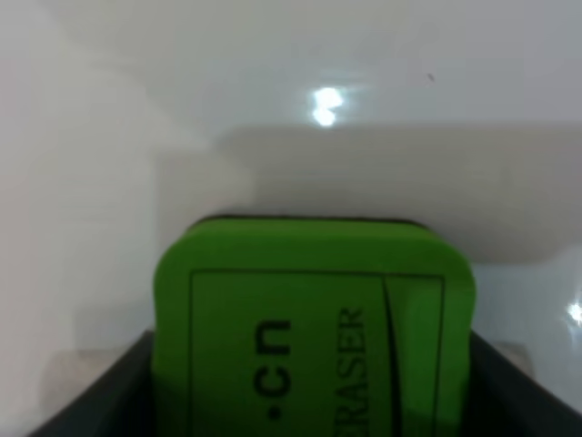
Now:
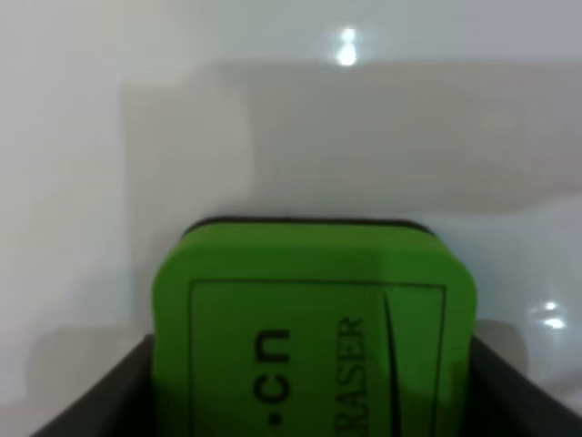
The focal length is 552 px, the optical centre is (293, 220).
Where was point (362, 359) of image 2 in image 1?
moved
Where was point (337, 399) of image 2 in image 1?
moved
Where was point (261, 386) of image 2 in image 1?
moved
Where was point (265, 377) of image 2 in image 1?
moved
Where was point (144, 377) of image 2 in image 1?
on the gripper
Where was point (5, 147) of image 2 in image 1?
out of view
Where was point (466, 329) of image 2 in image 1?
moved
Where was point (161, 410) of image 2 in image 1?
on the gripper
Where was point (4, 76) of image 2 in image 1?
out of view
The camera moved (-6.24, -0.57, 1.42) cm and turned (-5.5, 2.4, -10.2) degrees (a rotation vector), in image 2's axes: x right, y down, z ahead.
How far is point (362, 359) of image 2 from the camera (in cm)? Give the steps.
Match in image 1: it moved, so can't triangulate
Depth by eye ≈ 9.5 cm
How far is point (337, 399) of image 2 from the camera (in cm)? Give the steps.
Match in image 1: it moved, so can't triangulate
Depth by eye ≈ 9.7 cm
